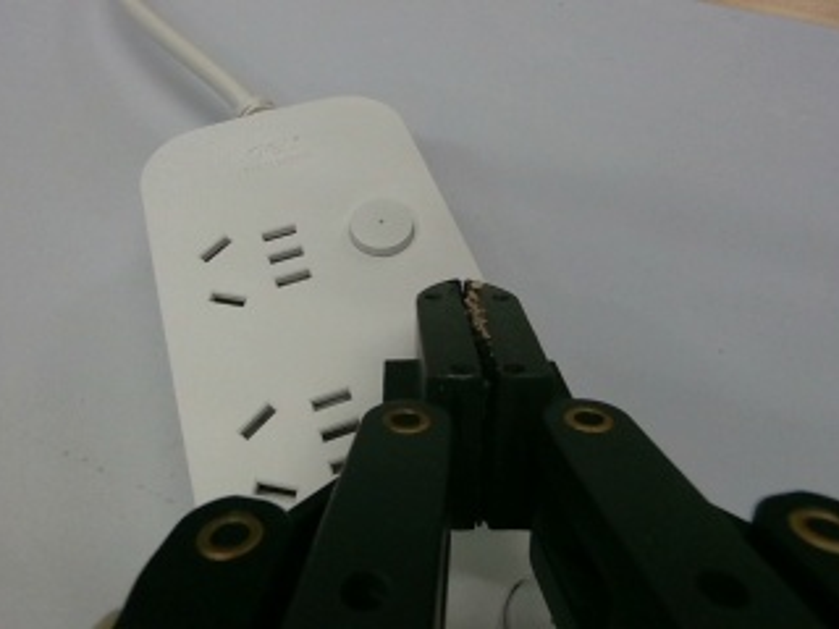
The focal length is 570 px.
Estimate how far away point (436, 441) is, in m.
0.07
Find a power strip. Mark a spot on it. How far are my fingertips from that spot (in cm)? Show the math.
Where the fingertips would meet: pixel (458, 346), depth ≈ 11.2 cm
Power strip: pixel (279, 302), depth ≈ 12.0 cm
Forward = object depth − fingertip depth = 12.0 − 11.2 = 0.8 cm
Right of the fingertips ≈ -3.7 cm
Down from the fingertips ≈ -0.9 cm
Total distance = √(forward² + right² + down²) = √(0.8² + (-3.7)² + (-0.9)²) = 3.9 cm
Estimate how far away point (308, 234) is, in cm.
12.8
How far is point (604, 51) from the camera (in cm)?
21.0
